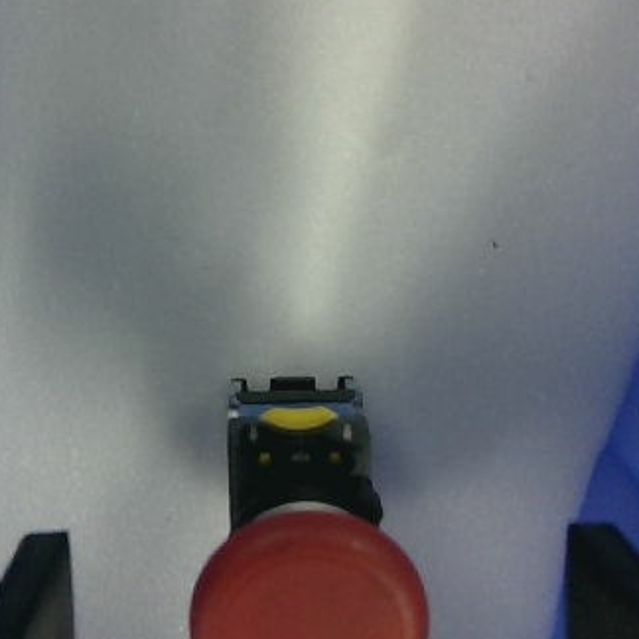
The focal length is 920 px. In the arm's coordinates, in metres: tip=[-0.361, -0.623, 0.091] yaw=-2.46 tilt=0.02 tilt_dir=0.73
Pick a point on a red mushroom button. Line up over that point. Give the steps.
Red mushroom button: at (306, 612)
Going straight down, the gripper lands at: (314, 556)
Error right in the image ~ -0.002 m
Error up in the image ~ -0.002 m
Image right, in the arm's axes = (cos(yaw), sin(yaw)) = (cos(-2.46), sin(-2.46)) = (-0.777, -0.630)
Image up, in the arm's axes = (-sin(yaw), cos(yaw)) = (0.630, -0.777)
Move = error right * image right + error up * image up = -0.002 * (-0.777, -0.630) + (-0.002) * (0.630, -0.777) = (0.000, 0.003) m
New position = tip + move = (-0.361, -0.623) + (0.000, 0.003) = (-0.361, -0.620) m
Length of the move = sqrt(0.000**2 + 0.003**2) = 0.003 m
Lined up to begin with (within 0.02 m)? 0.003 < 0.02, so yes
